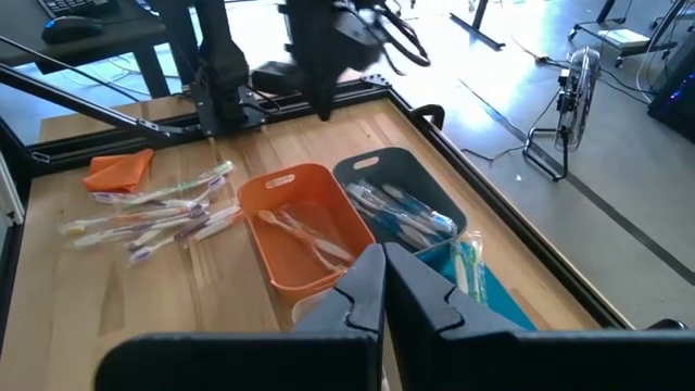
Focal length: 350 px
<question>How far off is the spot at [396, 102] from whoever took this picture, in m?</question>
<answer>0.825 metres.</answer>
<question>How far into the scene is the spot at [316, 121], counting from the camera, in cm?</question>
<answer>77.4 centimetres.</answer>
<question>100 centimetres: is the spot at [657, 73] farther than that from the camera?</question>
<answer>Yep.</answer>
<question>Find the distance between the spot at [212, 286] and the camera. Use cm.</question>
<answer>49.9 centimetres.</answer>
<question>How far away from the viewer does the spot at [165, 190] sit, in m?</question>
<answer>0.603 metres.</answer>
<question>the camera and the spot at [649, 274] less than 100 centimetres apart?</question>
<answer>Nope.</answer>
